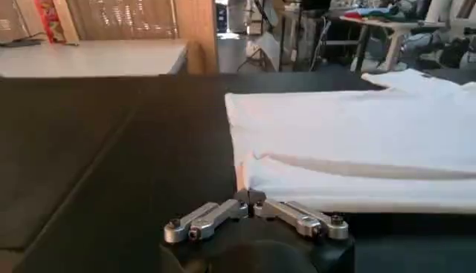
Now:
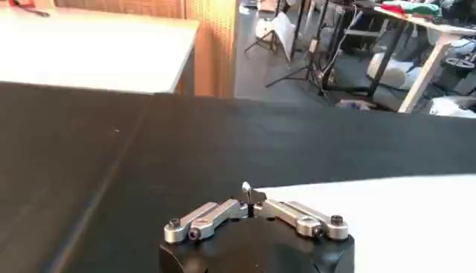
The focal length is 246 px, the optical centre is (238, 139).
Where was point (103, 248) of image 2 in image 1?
[140, 124]
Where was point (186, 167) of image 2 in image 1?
[181, 100]
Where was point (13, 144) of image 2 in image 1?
[83, 98]
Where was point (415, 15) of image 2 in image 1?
[370, 18]
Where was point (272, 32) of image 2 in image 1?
[260, 50]
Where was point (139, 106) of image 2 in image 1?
[151, 80]
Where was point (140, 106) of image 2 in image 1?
[152, 80]
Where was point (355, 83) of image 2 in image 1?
hidden
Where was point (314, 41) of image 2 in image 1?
[294, 51]
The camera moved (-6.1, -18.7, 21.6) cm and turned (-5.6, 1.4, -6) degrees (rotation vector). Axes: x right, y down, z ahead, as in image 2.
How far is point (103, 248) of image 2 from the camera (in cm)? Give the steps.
Same point in image 1: (140, 124)
Lens distortion: small
With the camera's turn undone = (140, 124) rotated by (5.6, -1.4, 6) degrees = (135, 89)
Parallax in y = 89 - 248 = -159 px
Pixels from centre = 89 - 139 = -50 px
Depth = (focal length * move down - pixels from centre * move ahead) / parallax = (246 * (-18.7) - (-50) * 21.6) / (-159) = (-4600.2 - (-1080)) / (-159) = -3520.2 / (-159) = 22.1 cm
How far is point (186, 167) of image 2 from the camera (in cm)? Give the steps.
Same point in image 1: (181, 100)
Lens distortion: small
With the camera's turn undone = (181, 100) rotated by (5.6, -1.4, 6) degrees = (179, 68)
Parallax in y = 68 - 167 = -99 px
Pixels from centre = 68 - 139 = -71 px
Depth = (focal length * move down - pixels from centre * move ahead) / parallax = (246 * (-18.7) - (-71) * 21.6) / (-99) = (-4600.2 - (-1533.6)) / (-99) = -3066.6 / (-99) = 31.0 cm
